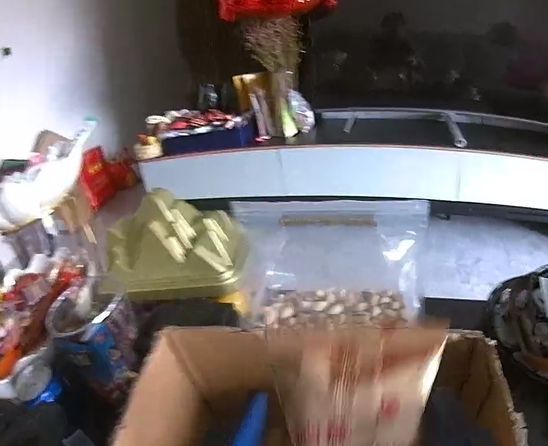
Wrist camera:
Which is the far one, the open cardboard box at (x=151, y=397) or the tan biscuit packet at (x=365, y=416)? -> The open cardboard box.
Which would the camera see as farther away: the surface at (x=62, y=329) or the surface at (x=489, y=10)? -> The surface at (x=489, y=10).
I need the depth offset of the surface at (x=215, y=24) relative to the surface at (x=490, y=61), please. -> 13.2 inches.
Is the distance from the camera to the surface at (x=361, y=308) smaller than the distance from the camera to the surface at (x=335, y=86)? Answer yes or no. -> Yes.
